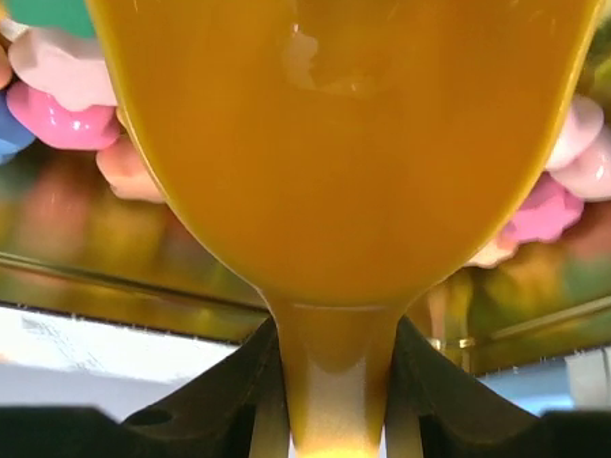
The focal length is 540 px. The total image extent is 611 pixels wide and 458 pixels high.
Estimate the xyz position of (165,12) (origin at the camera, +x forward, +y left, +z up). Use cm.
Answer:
(7.3, 1.8, 2.9)

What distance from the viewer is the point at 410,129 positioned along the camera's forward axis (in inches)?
3.12

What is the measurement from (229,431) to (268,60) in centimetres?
4.9

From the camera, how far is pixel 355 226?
8.7cm

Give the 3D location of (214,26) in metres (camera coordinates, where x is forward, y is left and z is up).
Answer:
(0.074, 0.012, 0.027)

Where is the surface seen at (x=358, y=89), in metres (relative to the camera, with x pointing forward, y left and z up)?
(0.077, -0.008, 0.020)

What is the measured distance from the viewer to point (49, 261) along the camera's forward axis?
14.3cm

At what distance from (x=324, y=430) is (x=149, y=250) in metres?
0.077

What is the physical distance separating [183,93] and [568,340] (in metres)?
0.125

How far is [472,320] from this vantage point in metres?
0.176

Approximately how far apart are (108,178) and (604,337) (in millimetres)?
137

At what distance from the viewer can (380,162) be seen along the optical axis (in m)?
0.082

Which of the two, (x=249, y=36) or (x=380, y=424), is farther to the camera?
(x=380, y=424)

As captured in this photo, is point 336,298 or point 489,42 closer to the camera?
point 489,42

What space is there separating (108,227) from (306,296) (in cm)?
8.2

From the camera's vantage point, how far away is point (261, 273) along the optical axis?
0.093m

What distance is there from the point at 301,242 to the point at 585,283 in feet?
0.307

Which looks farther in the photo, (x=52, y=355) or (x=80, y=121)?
(x=52, y=355)

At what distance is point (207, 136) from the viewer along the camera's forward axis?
0.083 metres

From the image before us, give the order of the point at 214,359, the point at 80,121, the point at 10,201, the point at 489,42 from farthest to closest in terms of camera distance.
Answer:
the point at 214,359
the point at 10,201
the point at 80,121
the point at 489,42

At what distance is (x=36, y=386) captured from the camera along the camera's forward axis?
0.488 m

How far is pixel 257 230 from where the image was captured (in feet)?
0.293

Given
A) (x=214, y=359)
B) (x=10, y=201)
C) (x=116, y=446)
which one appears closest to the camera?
(x=116, y=446)
